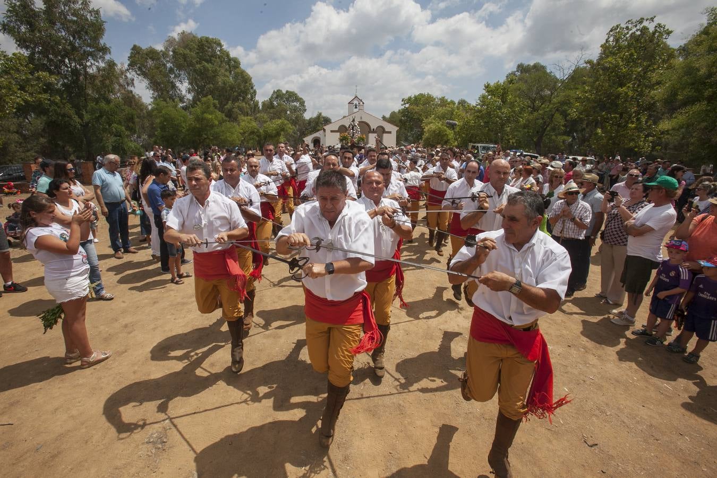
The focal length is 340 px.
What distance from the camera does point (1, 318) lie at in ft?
18.0

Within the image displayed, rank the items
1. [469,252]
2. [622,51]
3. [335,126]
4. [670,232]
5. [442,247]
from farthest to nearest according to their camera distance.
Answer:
[335,126] > [622,51] > [670,232] > [442,247] > [469,252]

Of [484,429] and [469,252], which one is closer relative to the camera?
[469,252]

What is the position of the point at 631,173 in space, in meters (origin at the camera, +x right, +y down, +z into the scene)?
(5.77, -1.38, 7.21)

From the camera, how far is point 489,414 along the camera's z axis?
3.57m

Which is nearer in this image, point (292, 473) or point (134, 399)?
point (292, 473)

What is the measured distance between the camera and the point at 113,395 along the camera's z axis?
375 cm

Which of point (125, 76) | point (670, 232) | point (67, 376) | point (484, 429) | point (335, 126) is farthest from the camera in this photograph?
point (335, 126)

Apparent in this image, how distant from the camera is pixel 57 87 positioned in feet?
88.6

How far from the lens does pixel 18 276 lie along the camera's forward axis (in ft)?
23.4

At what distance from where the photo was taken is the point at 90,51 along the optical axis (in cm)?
2748

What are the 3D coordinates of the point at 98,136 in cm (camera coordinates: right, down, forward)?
(-2154, -852, 2823)

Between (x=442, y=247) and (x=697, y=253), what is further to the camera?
(x=442, y=247)

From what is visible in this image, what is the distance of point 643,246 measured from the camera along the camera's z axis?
5.06 m

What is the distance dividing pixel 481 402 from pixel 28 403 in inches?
192

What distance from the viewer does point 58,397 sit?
12.3 ft

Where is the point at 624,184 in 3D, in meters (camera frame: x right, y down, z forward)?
(6.29, -1.30, 8.05)

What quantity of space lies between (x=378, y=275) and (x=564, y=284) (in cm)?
193

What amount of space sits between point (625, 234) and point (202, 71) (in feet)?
184

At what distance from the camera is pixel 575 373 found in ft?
14.0

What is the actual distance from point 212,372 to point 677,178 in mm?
14004

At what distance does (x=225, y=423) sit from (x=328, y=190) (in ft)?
8.37

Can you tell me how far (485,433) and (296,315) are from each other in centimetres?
318
